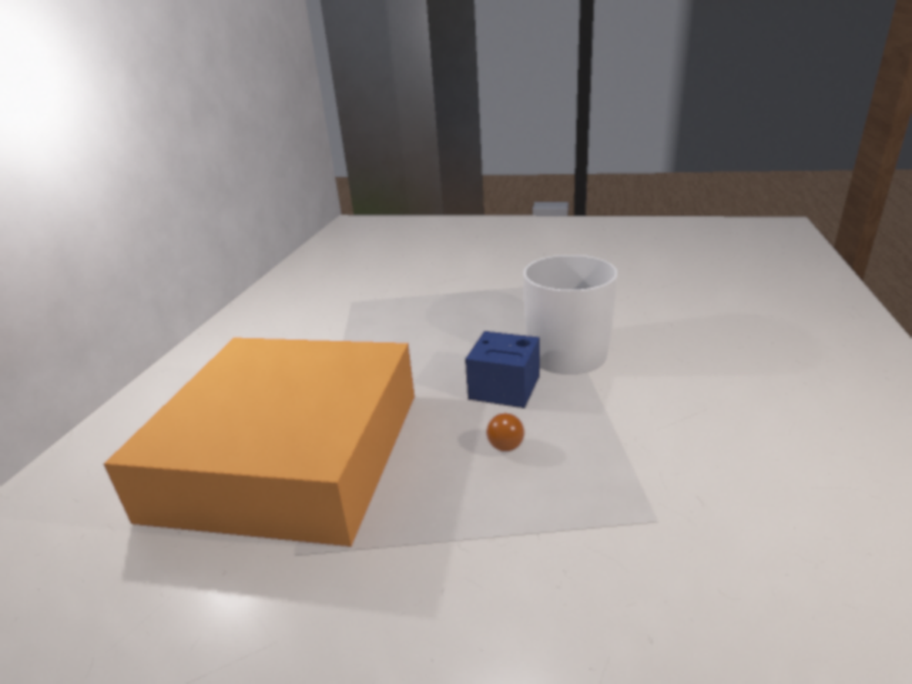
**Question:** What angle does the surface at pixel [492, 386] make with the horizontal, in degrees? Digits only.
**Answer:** 90

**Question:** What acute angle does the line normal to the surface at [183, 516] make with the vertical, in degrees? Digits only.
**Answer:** 90

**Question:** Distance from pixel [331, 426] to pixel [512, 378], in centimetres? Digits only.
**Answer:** 23

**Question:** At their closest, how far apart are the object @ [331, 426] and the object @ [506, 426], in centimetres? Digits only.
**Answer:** 11

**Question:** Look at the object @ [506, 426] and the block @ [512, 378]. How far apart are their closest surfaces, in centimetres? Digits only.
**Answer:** 5

